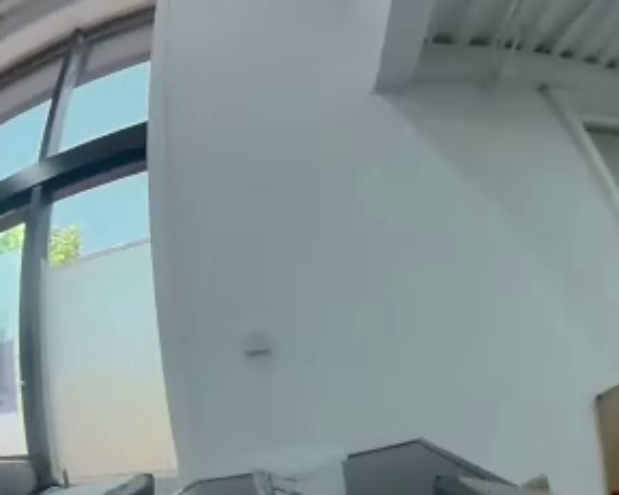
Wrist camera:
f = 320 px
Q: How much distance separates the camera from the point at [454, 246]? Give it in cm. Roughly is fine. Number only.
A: 131
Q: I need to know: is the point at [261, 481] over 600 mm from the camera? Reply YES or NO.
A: NO
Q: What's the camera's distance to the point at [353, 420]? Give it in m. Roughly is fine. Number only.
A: 1.03
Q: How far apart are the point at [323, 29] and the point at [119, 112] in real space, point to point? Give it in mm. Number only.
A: 1420
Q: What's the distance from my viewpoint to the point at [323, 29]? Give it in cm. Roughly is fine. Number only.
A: 187
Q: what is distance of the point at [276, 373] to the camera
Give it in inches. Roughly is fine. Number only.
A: 43
